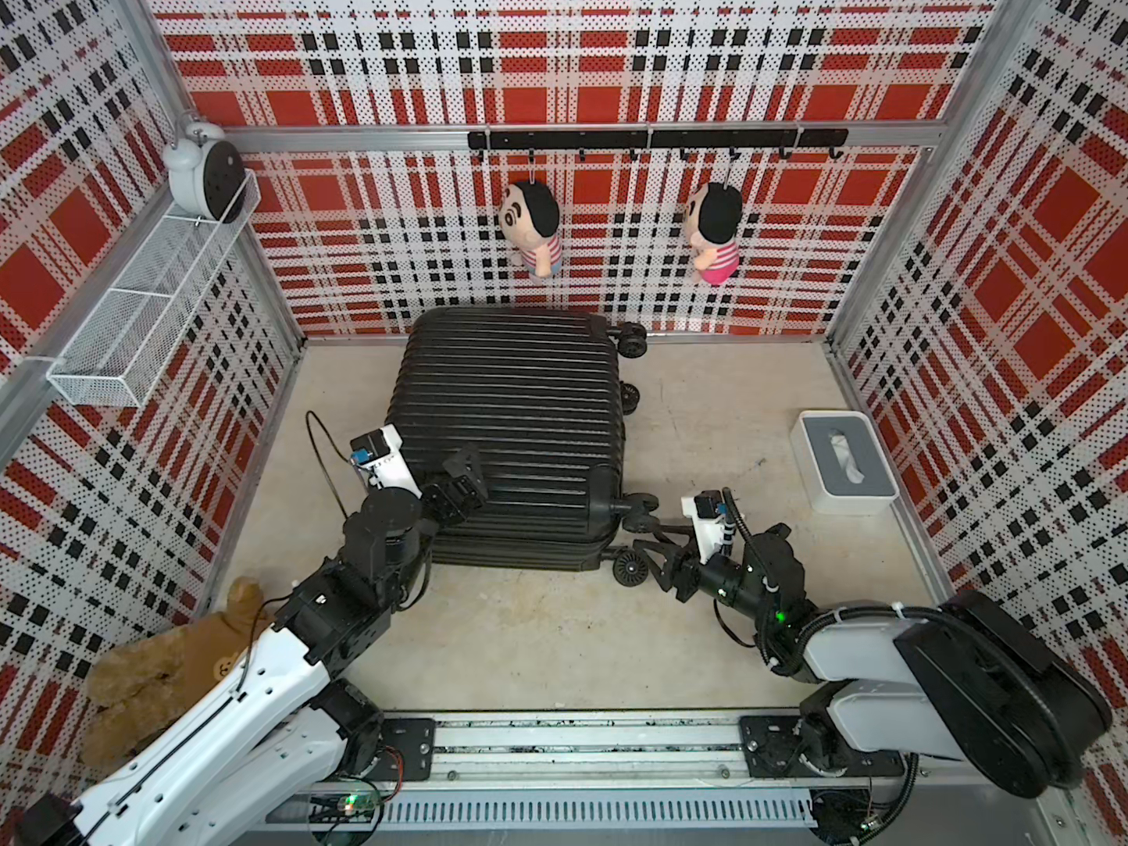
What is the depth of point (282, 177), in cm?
98.8
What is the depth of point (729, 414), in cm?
111.0
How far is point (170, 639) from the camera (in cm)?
75.2
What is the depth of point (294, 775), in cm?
57.7
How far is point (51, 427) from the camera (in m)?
0.661
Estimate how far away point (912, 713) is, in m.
0.529
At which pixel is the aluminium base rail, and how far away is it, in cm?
(435, 776), 74.7 cm
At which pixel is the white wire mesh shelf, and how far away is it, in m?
(117, 358), 0.697 m
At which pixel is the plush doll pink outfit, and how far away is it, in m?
(714, 214), 0.957 m
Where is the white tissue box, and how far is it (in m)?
(845, 468), 0.965 m
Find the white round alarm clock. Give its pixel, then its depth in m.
(208, 176), 0.794 m
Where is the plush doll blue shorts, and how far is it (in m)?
(531, 212), 0.925 m
